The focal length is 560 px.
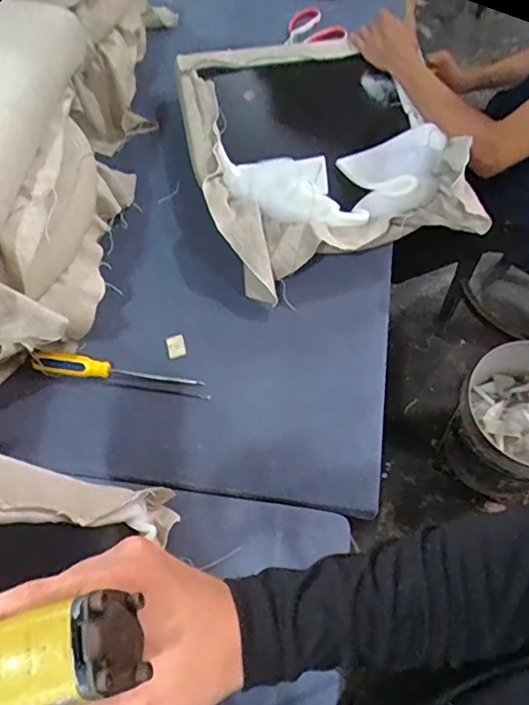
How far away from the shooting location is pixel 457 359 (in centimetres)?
170.0

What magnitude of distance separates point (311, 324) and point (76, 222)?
378mm

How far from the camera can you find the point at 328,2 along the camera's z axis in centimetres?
137.7

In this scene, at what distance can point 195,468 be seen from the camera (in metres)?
0.789

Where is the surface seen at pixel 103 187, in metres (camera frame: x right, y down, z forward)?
(-0.251, -0.257, 0.879)

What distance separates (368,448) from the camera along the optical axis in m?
0.787

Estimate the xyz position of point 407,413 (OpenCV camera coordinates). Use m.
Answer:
(0.405, 0.173, 1.601)

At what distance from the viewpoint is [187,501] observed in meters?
0.755

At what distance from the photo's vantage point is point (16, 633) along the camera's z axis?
0.888 feet

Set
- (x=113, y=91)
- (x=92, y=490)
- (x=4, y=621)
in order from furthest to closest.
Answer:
(x=113, y=91) > (x=92, y=490) > (x=4, y=621)

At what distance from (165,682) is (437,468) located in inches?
53.49

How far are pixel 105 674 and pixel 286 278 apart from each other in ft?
2.322

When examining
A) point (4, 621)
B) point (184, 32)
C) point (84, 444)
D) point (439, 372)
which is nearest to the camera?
point (4, 621)

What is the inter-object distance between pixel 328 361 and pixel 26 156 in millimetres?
492

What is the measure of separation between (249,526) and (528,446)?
0.797 meters

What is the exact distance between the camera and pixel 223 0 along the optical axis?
4.322ft

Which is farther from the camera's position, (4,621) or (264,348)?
(264,348)

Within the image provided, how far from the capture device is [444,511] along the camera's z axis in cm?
148.8

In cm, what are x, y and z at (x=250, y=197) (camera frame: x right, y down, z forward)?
(-2.3, -24.5, 89.2)

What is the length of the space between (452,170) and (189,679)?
0.794 m

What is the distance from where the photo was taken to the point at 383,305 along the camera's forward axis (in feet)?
3.007

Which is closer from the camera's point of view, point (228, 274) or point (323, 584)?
point (323, 584)

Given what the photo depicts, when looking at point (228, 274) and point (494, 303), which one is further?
point (494, 303)
